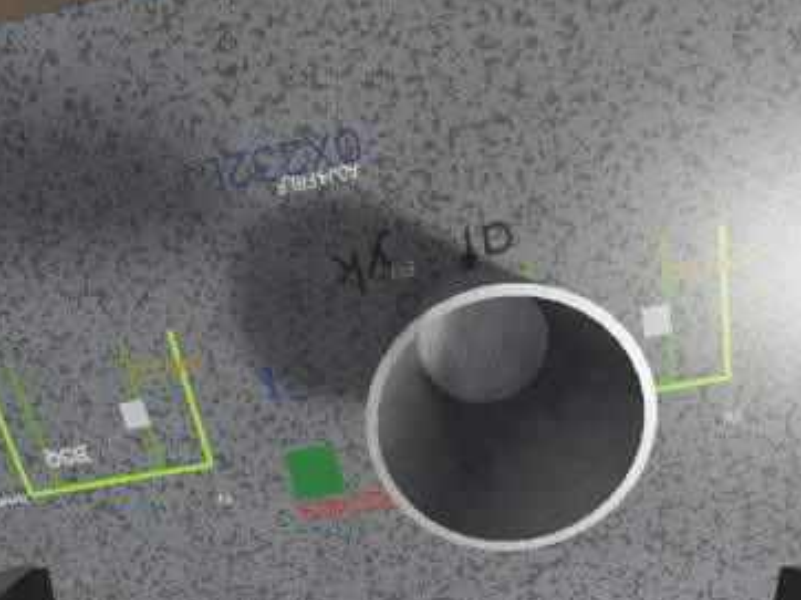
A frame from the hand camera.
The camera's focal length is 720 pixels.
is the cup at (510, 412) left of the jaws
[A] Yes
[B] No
B
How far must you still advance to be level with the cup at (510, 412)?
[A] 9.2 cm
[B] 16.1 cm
B
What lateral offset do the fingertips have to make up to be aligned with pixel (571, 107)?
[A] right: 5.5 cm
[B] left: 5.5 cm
A
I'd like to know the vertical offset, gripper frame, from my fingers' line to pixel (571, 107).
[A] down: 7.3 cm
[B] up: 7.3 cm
B
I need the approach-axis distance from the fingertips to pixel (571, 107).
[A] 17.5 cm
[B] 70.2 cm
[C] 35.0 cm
A
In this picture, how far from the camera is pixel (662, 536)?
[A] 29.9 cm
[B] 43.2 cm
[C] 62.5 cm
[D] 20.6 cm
A
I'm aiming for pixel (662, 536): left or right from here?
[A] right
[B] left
A
